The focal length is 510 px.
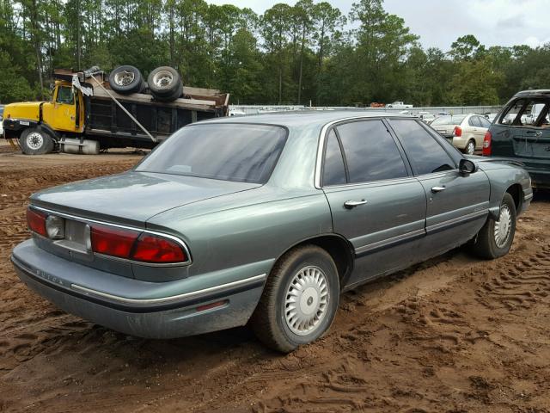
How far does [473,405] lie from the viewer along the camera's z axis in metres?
2.71

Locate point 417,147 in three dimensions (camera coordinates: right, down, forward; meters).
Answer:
(1.22, -0.50, 4.36)

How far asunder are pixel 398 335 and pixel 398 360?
1.20 feet

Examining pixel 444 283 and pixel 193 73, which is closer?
pixel 444 283

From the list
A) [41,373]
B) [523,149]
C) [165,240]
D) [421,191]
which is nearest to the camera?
[165,240]

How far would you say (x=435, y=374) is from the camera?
3039mm

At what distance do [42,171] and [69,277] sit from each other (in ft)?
35.2

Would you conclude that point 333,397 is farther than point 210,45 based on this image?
No

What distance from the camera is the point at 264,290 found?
3.07m

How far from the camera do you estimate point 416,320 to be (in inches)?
150

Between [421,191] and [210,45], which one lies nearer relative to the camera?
[421,191]

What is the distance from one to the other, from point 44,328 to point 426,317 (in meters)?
2.84

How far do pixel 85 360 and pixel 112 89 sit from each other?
1550 cm

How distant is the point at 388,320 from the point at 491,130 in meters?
6.09

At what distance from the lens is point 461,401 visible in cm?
276

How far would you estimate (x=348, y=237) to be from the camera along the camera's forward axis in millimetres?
3463

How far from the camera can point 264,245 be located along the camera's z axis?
2.95m

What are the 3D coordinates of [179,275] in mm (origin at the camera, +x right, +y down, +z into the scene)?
(-500, 361, 2656)

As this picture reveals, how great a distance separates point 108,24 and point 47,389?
271 ft

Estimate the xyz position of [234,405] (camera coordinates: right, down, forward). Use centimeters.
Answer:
(-22, 107, 273)

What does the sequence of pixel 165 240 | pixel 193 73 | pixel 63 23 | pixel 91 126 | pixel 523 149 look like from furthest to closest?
1. pixel 193 73
2. pixel 63 23
3. pixel 91 126
4. pixel 523 149
5. pixel 165 240

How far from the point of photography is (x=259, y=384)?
9.63 feet

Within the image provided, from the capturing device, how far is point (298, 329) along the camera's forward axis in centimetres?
332
